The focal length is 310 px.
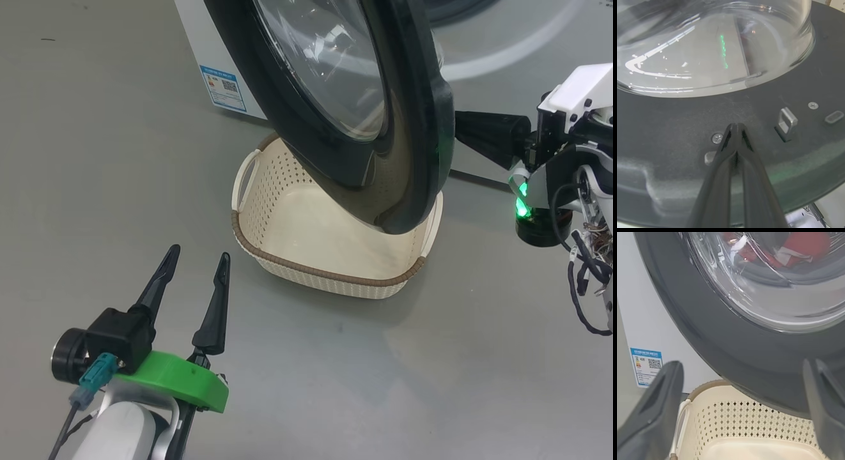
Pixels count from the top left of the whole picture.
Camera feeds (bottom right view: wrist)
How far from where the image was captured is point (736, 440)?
0.575m

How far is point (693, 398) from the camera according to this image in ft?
1.615

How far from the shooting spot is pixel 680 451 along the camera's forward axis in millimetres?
426

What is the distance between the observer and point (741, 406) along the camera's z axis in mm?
545

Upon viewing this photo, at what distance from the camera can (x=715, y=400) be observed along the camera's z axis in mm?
531

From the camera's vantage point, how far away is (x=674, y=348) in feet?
1.903

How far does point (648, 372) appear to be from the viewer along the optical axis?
2.059 ft

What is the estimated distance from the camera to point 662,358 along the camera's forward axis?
59.6 centimetres
